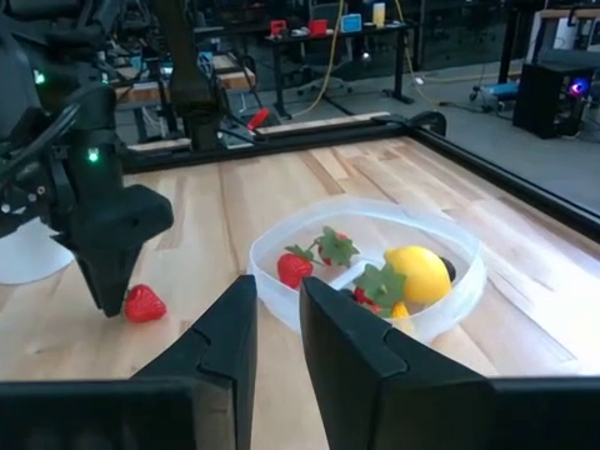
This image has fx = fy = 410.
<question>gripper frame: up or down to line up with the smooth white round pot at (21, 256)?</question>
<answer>Down</answer>
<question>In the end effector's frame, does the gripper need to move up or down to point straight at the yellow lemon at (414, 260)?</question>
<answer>Down</answer>
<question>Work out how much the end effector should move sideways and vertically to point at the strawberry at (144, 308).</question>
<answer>Left by 4.0 inches, down by 5.3 inches</answer>
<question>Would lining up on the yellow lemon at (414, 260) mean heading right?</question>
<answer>Yep</answer>
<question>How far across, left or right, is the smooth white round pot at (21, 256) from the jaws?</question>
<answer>Left by 9.8 inches</answer>
